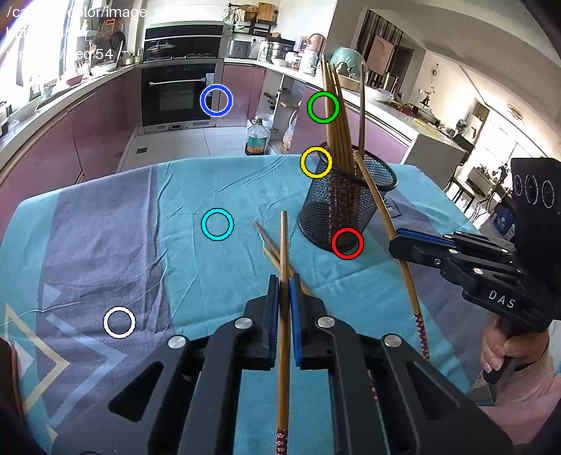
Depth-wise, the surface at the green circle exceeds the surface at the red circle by 0.801 metres.
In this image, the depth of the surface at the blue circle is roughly 1.896 metres.
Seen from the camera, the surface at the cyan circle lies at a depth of 0.229 metres.
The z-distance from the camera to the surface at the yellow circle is 0.362 metres.
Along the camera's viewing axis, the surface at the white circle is 0.128 metres out.
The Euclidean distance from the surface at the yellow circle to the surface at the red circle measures 0.183 metres.
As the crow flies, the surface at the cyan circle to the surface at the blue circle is 2.203 metres.
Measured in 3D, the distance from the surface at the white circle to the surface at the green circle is 1.216 metres.
